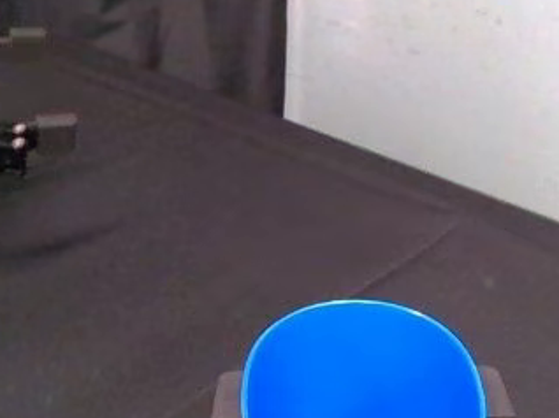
Say which is more distant from the camera: the point at x=157, y=334 or the point at x=64, y=13.
The point at x=64, y=13 lies farther out.
Say which is more distant from the camera: the point at x=44, y=213 or the point at x=470, y=288.
The point at x=44, y=213 lies farther out.
Say which is more distant from the camera: the point at x=457, y=295 or the point at x=482, y=16.
The point at x=482, y=16 lies farther out.
